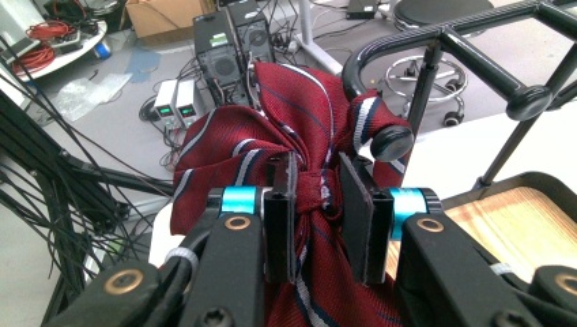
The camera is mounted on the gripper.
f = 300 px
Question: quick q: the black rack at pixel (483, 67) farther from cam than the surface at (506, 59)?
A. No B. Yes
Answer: A.

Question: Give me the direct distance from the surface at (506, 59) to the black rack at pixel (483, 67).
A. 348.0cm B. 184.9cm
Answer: B.

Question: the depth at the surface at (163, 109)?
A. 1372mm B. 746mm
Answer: A.

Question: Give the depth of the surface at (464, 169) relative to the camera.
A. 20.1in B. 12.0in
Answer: B.

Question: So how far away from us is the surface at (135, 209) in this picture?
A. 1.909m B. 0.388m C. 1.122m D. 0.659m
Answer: C.

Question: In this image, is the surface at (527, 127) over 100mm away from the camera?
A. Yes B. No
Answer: A.

